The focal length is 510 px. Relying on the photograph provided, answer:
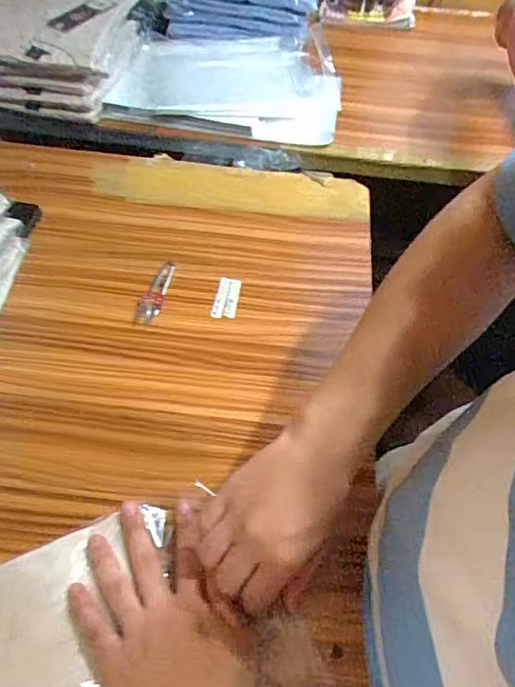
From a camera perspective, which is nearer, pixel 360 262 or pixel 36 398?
pixel 36 398

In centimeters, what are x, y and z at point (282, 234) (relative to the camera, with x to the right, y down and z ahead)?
(3.4, -14.9, 69.7)

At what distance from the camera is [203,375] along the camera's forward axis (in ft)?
1.846

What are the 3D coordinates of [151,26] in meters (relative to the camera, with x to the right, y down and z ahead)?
(-0.191, -0.570, 0.906)

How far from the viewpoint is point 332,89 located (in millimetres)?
943

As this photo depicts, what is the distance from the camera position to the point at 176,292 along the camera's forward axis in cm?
62.7

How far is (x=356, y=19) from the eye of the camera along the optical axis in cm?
110.9

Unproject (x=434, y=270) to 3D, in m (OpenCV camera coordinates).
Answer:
(0.139, -0.057, 0.401)

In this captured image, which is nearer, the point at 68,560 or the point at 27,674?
the point at 27,674

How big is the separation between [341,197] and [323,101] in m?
0.292

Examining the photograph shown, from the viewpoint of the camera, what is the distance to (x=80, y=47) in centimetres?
74.9

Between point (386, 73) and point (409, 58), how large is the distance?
77mm

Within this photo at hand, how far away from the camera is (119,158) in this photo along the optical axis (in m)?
0.759

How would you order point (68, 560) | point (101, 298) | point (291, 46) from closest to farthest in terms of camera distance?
point (68, 560)
point (101, 298)
point (291, 46)

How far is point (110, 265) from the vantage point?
2.127 ft

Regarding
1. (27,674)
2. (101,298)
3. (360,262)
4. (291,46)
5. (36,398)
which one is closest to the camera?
(27,674)

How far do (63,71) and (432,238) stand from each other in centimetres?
63.8

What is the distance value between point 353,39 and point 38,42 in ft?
2.103

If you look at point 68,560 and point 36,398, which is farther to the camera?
point 36,398

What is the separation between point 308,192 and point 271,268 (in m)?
0.165

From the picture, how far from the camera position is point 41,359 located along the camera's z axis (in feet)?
1.818

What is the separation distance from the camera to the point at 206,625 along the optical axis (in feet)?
1.282

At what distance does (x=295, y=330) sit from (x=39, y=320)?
0.965 feet
